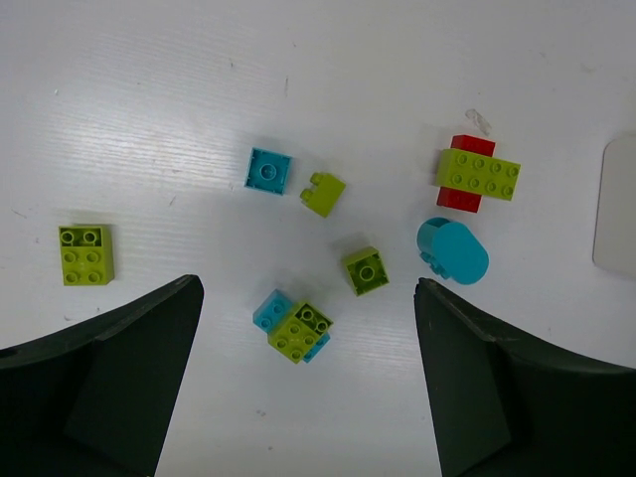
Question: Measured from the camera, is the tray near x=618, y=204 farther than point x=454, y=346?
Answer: yes

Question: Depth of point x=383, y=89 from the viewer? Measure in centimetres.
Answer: 33.1 centimetres.

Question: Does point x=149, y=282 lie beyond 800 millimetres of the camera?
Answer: no

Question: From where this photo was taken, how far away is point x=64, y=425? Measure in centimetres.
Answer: Somewhere near 7.3 centimetres.

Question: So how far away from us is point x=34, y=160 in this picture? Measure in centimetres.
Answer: Its depth is about 29.8 centimetres.

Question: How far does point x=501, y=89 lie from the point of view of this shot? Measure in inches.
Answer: 13.7 inches from the camera.

